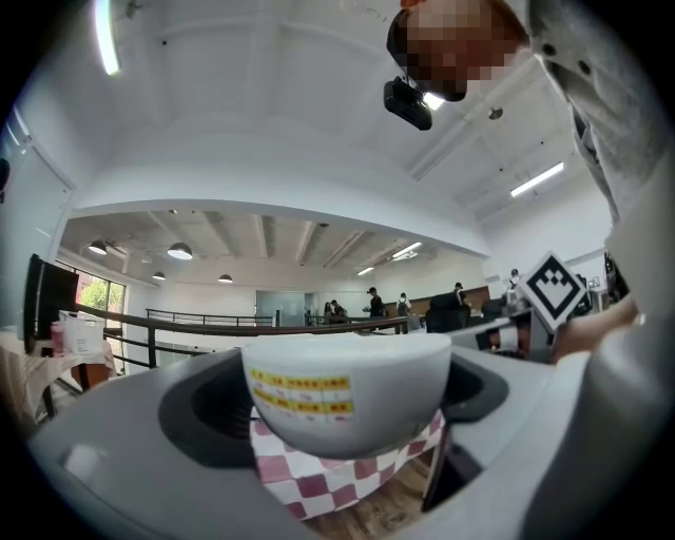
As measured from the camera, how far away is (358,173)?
2072 mm

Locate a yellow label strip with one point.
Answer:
(305, 404)

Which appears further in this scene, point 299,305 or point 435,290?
point 299,305

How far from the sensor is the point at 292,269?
19.933ft

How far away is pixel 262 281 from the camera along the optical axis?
5.555m

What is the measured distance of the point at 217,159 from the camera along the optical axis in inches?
53.81

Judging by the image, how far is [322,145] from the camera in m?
1.979

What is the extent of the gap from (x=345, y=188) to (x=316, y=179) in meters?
0.374

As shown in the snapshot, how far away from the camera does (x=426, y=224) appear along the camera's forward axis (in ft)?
7.686

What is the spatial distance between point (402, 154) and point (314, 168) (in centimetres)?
171.7

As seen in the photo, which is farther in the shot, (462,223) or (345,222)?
(462,223)

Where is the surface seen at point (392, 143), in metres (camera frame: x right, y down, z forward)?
(0.900, -2.121, 2.197)

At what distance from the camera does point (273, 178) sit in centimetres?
156.7

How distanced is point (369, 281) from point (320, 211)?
195.58 inches

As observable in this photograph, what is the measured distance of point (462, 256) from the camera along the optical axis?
167.54 inches

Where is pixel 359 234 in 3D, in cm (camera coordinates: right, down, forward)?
(56.9, -101.1, 449.5)

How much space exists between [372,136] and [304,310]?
5.570 m

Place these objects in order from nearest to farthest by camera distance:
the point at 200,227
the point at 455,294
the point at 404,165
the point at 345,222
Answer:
the point at 455,294, the point at 345,222, the point at 404,165, the point at 200,227
